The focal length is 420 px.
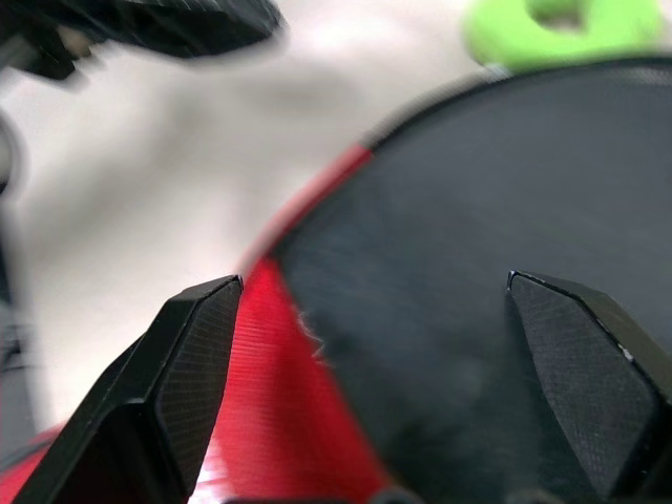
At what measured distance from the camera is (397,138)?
15.4cm

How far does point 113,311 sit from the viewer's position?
0.17 m

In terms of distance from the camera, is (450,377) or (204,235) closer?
(450,377)

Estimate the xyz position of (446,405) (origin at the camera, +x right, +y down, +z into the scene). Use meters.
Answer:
(0.029, 0.038, 0.103)

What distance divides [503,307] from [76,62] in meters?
0.16

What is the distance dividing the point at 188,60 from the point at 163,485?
118 mm

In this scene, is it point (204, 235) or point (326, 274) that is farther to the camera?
point (204, 235)

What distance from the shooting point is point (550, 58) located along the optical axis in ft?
0.53

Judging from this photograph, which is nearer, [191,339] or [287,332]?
[191,339]

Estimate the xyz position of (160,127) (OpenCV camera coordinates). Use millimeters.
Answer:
(-93, -67, 223)

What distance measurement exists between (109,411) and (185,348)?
0.01 metres

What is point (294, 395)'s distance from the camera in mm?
112

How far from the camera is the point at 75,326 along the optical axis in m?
0.17

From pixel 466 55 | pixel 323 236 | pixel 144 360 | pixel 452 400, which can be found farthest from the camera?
pixel 466 55

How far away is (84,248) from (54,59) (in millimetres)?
88

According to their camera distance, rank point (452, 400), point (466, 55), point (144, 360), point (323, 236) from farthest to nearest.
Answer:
1. point (466, 55)
2. point (323, 236)
3. point (452, 400)
4. point (144, 360)

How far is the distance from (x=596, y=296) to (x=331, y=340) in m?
0.07

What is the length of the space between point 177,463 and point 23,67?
0.14 m

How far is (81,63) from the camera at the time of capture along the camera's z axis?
147 mm

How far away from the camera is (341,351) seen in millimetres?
117

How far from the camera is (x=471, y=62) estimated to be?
185 mm

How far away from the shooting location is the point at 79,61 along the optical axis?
145 millimetres

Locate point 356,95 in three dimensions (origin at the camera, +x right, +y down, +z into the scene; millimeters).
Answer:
(12, -73, 193)
